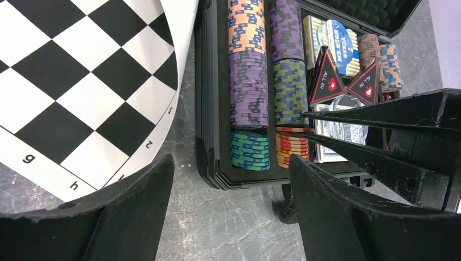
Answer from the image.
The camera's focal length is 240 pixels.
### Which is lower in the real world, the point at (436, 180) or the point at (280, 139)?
the point at (280, 139)

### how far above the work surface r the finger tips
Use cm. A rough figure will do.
approximately 10 cm

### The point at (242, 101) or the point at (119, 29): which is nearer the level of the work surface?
the point at (119, 29)

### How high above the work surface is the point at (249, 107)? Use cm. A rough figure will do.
approximately 7 cm

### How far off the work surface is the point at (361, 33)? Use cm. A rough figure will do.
approximately 5 cm

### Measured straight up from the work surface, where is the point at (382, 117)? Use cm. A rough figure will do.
approximately 15 cm

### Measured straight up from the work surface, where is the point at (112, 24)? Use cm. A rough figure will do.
approximately 0 cm

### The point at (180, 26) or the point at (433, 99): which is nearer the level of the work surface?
the point at (180, 26)

